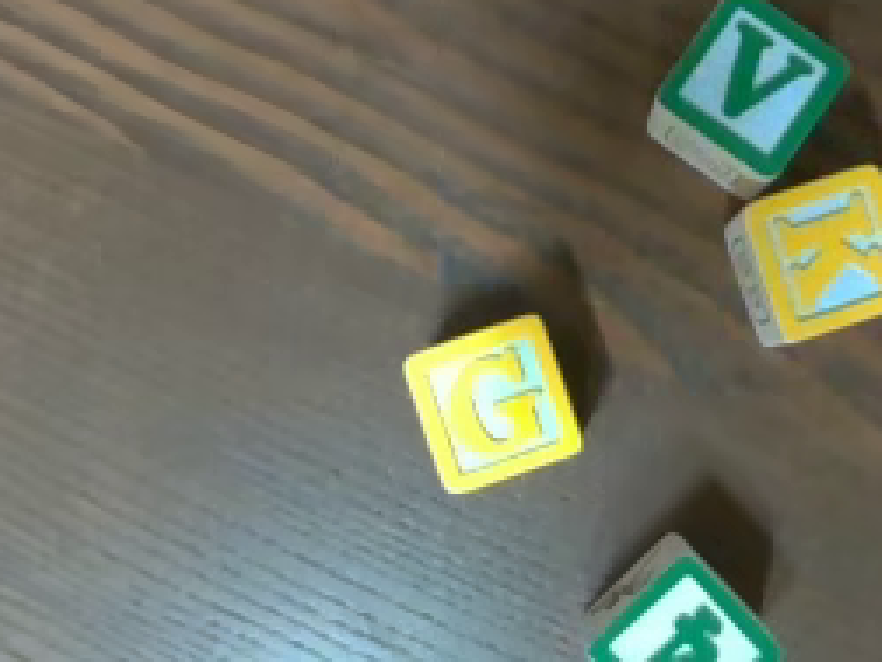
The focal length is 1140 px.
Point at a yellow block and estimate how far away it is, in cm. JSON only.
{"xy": [491, 401], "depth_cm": 23.3}
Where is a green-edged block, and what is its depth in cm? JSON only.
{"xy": [684, 653], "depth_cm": 23.2}
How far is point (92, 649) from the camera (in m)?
0.263
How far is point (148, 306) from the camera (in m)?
0.264
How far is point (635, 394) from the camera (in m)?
0.263
